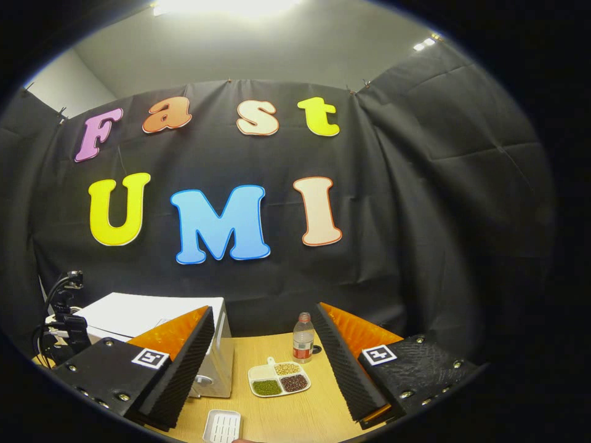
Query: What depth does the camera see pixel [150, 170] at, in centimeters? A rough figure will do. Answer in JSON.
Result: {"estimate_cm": 56}
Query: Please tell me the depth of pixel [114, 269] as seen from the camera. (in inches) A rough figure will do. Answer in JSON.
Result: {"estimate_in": 19}
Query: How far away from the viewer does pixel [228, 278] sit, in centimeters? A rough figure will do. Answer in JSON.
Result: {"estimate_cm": 64}
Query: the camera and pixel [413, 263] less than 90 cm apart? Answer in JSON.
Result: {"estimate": true}
